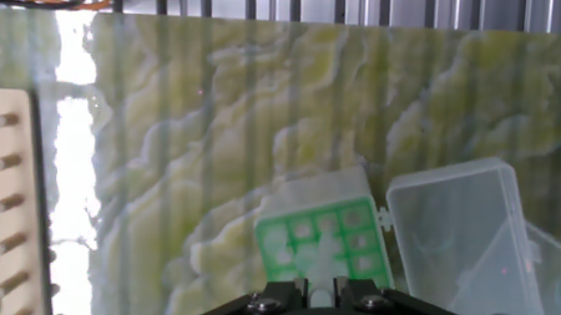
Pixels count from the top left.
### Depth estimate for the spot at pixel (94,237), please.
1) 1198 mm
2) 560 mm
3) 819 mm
2

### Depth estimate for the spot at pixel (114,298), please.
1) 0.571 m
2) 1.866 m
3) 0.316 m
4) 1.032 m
1

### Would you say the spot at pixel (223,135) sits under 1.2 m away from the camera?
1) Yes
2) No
1

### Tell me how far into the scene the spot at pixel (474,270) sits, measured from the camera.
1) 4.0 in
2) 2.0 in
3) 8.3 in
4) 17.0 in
4

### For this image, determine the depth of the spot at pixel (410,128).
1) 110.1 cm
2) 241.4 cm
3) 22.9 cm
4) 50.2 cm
4

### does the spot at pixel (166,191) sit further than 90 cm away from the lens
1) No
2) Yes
1

